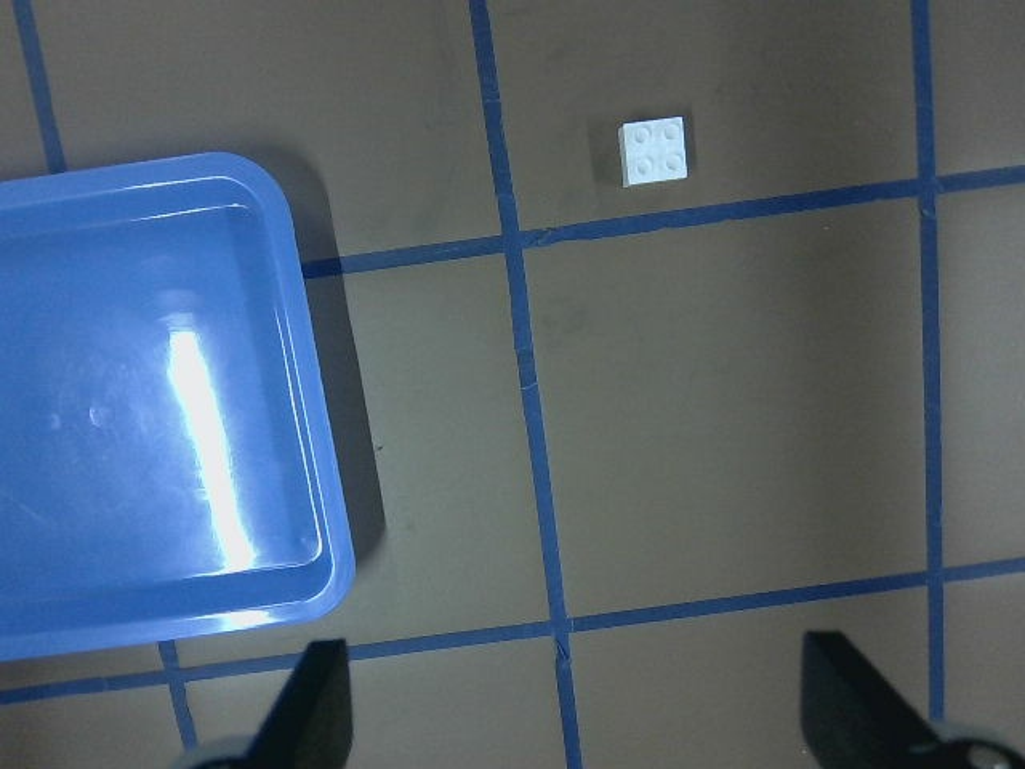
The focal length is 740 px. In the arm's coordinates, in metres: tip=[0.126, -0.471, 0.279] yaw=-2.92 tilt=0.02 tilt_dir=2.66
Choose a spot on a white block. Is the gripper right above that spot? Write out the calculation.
White block: pixel (652, 151)
Spot straight below the gripper: (530, 423)
Error right in the picture ≈ 0.068 m
Error up in the picture ≈ 0.150 m
Picture right, in the arm's axes = (cos(yaw), sin(yaw)) = (cos(-2.92), sin(-2.92)) = (-0.976, -0.220)
Picture up, in the arm's axes = (-sin(yaw), cos(yaw)) = (0.220, -0.976)
Move = error right × picture right + error up × picture up = 0.068 × (-0.976, -0.220) + 0.150 × (0.220, -0.976) = (-0.033, -0.161) m
Target = tip + move = (0.126, -0.471) + (-0.033, -0.161) = (0.093, -0.632) m
Length of the move = √((-0.033)² + (-0.161)²) = 0.164 m
Lined up (within 0.02 m)? 0.164 ≥ 0.02, so no
